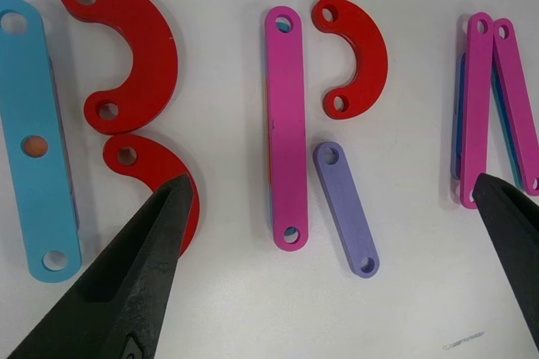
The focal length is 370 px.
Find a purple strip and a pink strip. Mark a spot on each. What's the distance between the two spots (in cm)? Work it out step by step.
Purple strip: pixel (345, 210), depth: about 21.8 cm
Pink strip: pixel (286, 129), depth: about 19.7 cm
Difference across the image: about 5.5 cm
Depth difference = 21.8 - 19.7 = 2.1 cm
Straight-line distance = sqrt(difference across the image^2 + depth difference^2) = sqrt(5.5^2 + 2.1^2) = 5.9 cm
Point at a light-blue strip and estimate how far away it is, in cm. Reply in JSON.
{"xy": [34, 141], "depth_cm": 15.7}
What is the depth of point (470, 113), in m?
0.242
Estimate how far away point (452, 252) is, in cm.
26.0
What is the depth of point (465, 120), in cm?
24.3
